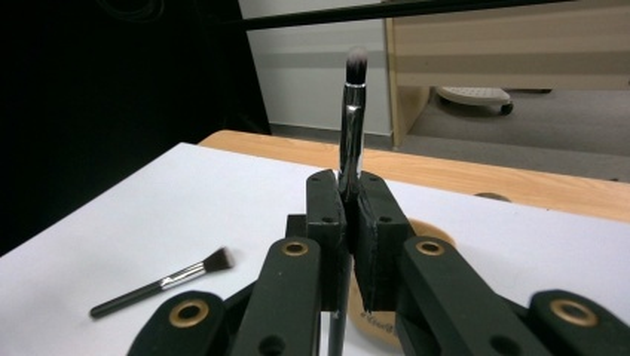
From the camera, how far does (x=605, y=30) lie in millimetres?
1010

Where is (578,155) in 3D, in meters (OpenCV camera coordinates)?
(1.099, -0.099, 1.324)

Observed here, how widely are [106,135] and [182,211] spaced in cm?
98.5

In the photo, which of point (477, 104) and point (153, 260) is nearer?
point (153, 260)

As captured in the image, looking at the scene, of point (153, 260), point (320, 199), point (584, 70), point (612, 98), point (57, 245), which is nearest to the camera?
point (320, 199)

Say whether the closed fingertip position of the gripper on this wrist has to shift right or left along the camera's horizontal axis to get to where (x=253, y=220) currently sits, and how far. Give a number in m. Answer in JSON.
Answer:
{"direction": "left", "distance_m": 0.084}

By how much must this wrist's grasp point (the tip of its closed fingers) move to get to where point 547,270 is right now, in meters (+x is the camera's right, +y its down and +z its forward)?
(0.193, 0.071, 0.164)

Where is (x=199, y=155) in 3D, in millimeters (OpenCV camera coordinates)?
(-205, -43, 582)

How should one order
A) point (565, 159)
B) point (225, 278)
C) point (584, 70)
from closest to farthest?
point (225, 278)
point (584, 70)
point (565, 159)

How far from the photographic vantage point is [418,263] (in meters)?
0.065

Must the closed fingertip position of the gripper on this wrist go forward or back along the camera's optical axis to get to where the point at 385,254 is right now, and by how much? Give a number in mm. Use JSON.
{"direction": "back", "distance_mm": 35}

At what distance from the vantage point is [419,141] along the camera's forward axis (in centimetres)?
162.2

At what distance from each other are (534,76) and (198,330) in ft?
4.763

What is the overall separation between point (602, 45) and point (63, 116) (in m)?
1.787

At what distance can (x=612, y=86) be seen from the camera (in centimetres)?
107.5

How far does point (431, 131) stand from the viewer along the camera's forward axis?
1.690 meters

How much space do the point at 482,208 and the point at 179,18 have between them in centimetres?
150.2

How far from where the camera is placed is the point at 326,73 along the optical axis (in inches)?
61.06

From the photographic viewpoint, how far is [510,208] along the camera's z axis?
1.118ft

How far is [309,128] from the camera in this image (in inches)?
70.68

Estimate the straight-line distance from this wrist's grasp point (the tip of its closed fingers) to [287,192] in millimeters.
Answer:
330

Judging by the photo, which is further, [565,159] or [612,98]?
[612,98]

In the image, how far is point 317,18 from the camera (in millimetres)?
1132

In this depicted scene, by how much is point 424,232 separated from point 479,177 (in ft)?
0.738

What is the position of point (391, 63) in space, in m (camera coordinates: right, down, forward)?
(0.337, -0.502, 1.389)

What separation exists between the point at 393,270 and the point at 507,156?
5.121 feet

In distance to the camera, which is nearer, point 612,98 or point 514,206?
point 514,206
